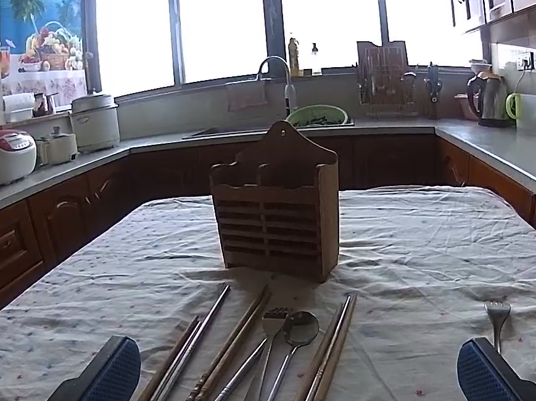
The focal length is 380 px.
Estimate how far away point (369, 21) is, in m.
2.029
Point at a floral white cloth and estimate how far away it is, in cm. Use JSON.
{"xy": [413, 275], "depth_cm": 44.3}
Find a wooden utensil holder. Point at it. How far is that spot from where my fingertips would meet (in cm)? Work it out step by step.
Where the fingertips would meet: at (300, 333), depth ≈ 12.9 cm
Wooden utensil holder: at (276, 205), depth ≈ 44.2 cm
Forward = object depth − fingertip depth = 44.2 − 12.9 = 31.3 cm
Right of the fingertips ≈ -2.6 cm
Down from the fingertips ≈ -6.4 cm
Distance = √(forward² + right² + down²) = √(31.3² + (-2.6)² + (-6.4)²) = 32.1 cm
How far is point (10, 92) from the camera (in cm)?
153.9
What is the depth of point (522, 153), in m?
0.884
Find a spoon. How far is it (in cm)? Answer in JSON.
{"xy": [277, 385], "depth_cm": 28.8}
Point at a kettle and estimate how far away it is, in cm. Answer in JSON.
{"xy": [490, 102], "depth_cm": 146.1}
